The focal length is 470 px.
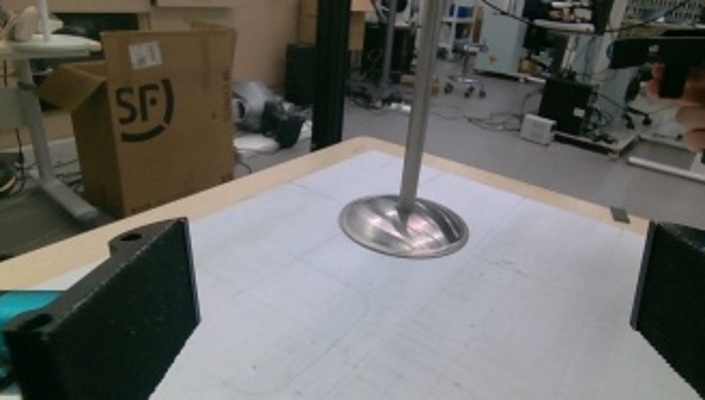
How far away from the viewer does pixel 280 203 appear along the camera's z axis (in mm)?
571

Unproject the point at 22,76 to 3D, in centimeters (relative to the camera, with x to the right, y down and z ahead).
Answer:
(-117.3, -43.9, 170.0)

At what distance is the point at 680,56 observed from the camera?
36.5cm

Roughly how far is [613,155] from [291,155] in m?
2.12

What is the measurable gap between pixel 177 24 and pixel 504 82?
11.142ft

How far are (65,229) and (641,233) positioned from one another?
69.64 inches

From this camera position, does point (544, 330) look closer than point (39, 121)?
Yes

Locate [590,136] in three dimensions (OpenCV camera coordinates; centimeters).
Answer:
(163.3, -43.6, 315.6)

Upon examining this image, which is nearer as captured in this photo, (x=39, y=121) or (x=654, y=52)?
(x=654, y=52)

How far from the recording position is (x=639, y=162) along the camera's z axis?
292.5 cm

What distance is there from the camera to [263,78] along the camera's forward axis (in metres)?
3.44

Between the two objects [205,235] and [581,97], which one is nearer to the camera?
[205,235]

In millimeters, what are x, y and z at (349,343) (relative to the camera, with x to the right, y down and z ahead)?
(-2, 110, 358)

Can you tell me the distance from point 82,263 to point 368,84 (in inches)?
147.02

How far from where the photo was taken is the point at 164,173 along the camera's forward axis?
1815 mm

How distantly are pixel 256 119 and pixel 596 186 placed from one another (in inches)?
75.25

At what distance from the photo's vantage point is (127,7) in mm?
2454

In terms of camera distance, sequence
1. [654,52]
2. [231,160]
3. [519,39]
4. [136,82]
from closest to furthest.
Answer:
1. [654,52]
2. [136,82]
3. [231,160]
4. [519,39]

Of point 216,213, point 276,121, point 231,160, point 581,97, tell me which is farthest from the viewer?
point 581,97

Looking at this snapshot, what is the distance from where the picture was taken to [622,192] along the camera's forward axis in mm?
2435

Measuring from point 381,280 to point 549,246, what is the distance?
0.714ft

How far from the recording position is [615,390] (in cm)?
33.1

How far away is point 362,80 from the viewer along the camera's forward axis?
405.8 cm
